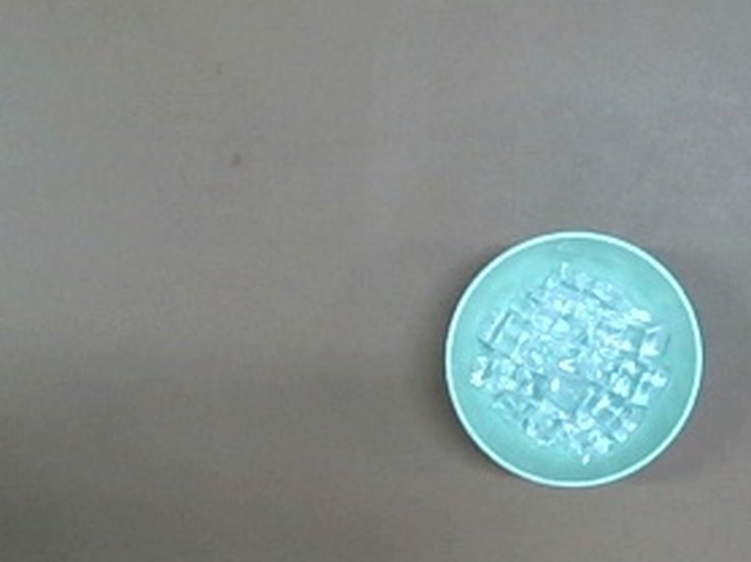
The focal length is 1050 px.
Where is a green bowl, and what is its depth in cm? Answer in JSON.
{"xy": [520, 268], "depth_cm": 57.3}
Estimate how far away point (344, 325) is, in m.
0.606
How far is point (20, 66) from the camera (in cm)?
58.3
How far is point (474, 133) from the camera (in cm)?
58.7
